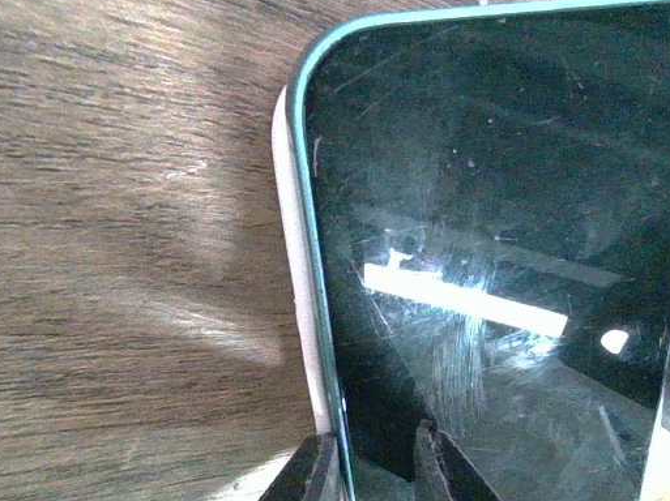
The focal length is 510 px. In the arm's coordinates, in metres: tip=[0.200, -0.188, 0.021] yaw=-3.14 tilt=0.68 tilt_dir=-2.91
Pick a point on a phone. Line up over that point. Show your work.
Phone: at (513, 221)
Where the gripper would land: (378, 463)
Offset right in the picture ≈ 0.020 m
Offset up in the picture ≈ 0.044 m
Picture right, in the arm's axes = (cos(yaw), sin(yaw)) = (cos(-3.14), sin(-3.14)) = (-1.000, -0.002)
Picture up, in the arm's axes = (-sin(yaw), cos(yaw)) = (0.002, -1.000)
Move = offset right × picture right + offset up × picture up = 0.020 × (-1.000, -0.002) + 0.044 × (0.002, -1.000) = (-0.020, -0.044) m
Goal = tip + move = (0.200, -0.188) + (-0.020, -0.044) = (0.180, -0.232) m
Distance to move = √((-0.020)² + (-0.044)²) = 0.048 m
Already lined up (within 0.02 m)? 0.048 ≥ 0.02, so no
